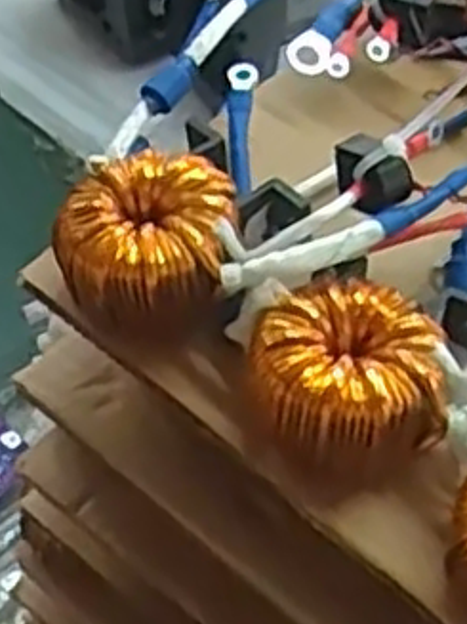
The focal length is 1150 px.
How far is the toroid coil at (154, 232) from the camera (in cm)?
38.7
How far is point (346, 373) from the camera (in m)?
0.343
